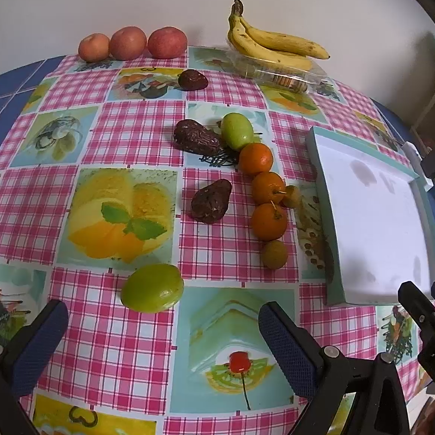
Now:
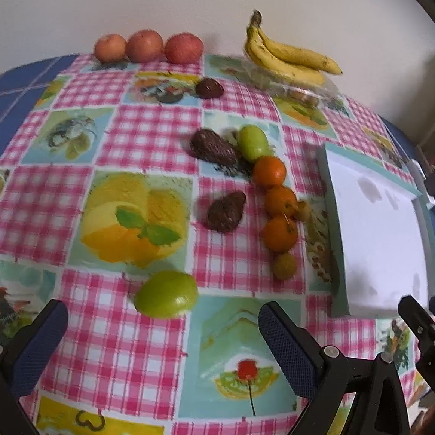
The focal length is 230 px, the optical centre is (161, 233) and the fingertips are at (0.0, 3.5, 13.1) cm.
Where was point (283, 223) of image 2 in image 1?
[270, 210]
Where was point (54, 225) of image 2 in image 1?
[42, 225]
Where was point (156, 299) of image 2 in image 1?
[143, 293]
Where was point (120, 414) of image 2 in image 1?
[112, 410]
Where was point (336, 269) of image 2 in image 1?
[330, 256]
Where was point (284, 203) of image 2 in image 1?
[271, 190]
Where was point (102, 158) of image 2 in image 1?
[87, 156]
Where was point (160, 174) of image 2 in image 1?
[144, 168]
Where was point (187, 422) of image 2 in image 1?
[180, 416]
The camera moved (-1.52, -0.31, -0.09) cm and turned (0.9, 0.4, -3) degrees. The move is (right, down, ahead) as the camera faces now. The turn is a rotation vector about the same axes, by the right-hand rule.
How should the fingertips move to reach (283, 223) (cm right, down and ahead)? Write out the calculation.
Match in image 1: (270, 210)
Lens distortion: too large to triangulate
Depth: about 19.2 cm
Right of the camera: about 11.3 cm
Down from the camera: about -1.0 cm
Offset = (right, down, depth) - fingertips = (11.3, -1.0, 19.2) - (0.0, 3.5, 13.1) = (11.3, -4.5, 6.1) cm
Would the fingertips close on that exact spot? no
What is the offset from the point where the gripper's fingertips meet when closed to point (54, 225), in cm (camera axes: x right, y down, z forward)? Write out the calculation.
Match in image 1: (42, 225)
Lens distortion: too large to triangulate
Depth: about 22.5 cm
Right of the camera: about -11.3 cm
Down from the camera: about -0.9 cm
Offset = (right, down, depth) - fingertips = (-11.3, -0.9, 22.5) - (0.0, 3.5, 13.1) = (-11.3, -4.4, 9.4) cm
Would the fingertips close on that exact spot? no
